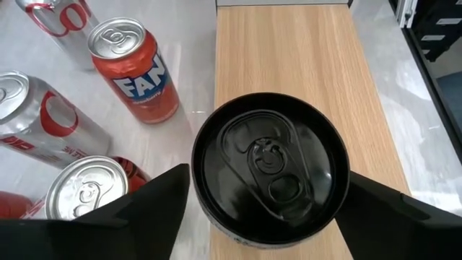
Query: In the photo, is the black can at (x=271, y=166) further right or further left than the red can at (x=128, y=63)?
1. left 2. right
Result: 2
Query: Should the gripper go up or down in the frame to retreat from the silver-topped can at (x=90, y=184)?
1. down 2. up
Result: 2
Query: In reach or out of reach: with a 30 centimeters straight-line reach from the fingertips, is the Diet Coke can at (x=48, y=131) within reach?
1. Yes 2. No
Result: 1
